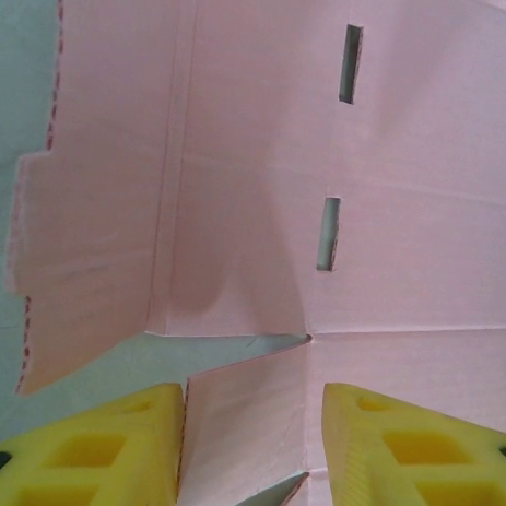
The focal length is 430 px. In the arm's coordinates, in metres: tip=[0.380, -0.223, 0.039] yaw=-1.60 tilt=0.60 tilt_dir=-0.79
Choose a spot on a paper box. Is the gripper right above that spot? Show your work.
Paper box: at (245, 419)
Going straight down, the gripper lands at: (230, 389)
Offset right in the image ≈ 0.004 m
Offset up in the image ≈ -0.009 m
Image right, in the arm's axes = (cos(yaw), sin(yaw)) = (cos(-1.60), sin(-1.60)) = (-0.029, -1.000)
Image up, in the arm's axes = (-sin(yaw), cos(yaw)) = (1.000, -0.029)
Move = offset right * image right + offset up * image up = 0.004 * (-0.029, -1.000) + (-0.009) * (1.000, -0.029) = (-0.009, -0.004) m
Goal = tip + move = (0.380, -0.223) + (-0.009, -0.004) = (0.371, -0.227) m
Length of the move = sqrt((-0.009)^2 + (-0.004)^2) = 0.010 m
Lined up (within 0.02 m)? 0.010 < 0.02, so yes
